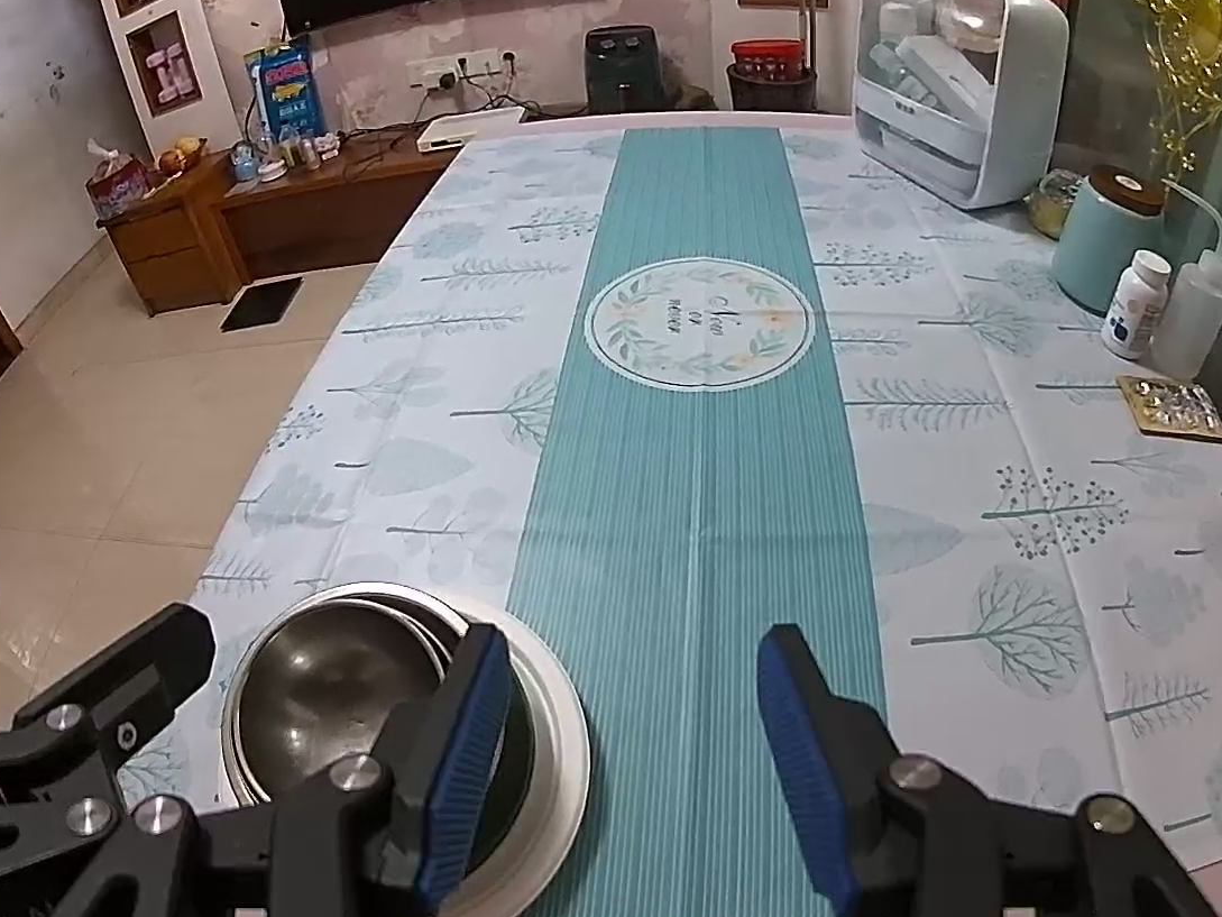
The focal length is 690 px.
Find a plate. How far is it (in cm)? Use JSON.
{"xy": [545, 831], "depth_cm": 30.3}
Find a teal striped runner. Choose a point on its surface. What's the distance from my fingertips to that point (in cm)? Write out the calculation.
Where the fingertips would meet: at (640, 651), depth ≈ 12.9 cm
Teal striped runner: at (688, 517), depth ≈ 45.3 cm
Ahead = object depth - fingertip depth = 45.3 - 12.9 = 32.4 cm
Right of the fingertips ≈ 3.5 cm
Down from the fingertips ≈ 0.0 cm
Total distance = √(ahead² + right² + down²) = √(32.4² + 3.5² + 0.0²) = 32.6 cm
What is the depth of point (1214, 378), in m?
0.493
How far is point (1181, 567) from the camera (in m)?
0.378
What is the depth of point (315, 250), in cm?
214.5
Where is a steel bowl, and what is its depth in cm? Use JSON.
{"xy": [314, 689], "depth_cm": 28.4}
